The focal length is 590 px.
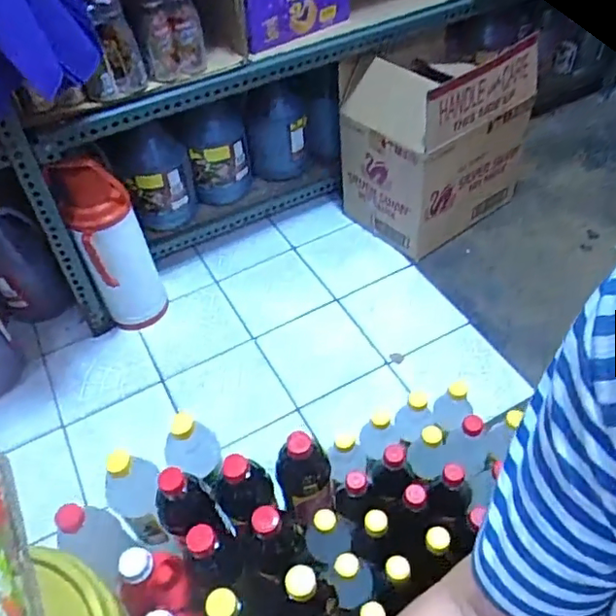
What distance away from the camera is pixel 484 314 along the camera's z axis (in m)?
1.20

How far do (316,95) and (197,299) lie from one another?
0.52 m

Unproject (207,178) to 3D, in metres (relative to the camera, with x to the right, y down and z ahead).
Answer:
(-0.226, -0.291, 1.316)

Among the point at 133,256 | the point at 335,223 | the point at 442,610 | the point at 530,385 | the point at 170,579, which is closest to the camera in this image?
the point at 442,610

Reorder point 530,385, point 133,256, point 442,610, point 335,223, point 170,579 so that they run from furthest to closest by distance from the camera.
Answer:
point 335,223 > point 133,256 > point 530,385 > point 170,579 > point 442,610

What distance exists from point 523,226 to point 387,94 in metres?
0.45

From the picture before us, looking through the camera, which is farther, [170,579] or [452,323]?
[452,323]

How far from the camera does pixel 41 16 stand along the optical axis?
2.381 feet

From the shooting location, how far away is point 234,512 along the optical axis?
0.78 m

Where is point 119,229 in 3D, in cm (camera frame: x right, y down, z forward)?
(-36.5, -15.2, 114.0)

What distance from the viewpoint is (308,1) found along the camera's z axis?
1025mm

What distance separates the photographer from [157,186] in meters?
1.25

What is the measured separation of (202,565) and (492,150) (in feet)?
3.26

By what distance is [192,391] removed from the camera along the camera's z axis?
3.943ft

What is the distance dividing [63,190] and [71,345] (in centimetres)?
37.8

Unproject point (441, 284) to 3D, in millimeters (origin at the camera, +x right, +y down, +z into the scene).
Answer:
(280, -50, 1229)

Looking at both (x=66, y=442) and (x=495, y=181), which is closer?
(x=66, y=442)

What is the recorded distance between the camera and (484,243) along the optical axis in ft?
4.35

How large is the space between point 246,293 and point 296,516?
64.0cm

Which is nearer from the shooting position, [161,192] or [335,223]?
[161,192]

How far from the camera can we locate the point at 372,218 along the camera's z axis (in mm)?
1364

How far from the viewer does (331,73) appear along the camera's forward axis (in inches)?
45.76

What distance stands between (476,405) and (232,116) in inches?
28.96
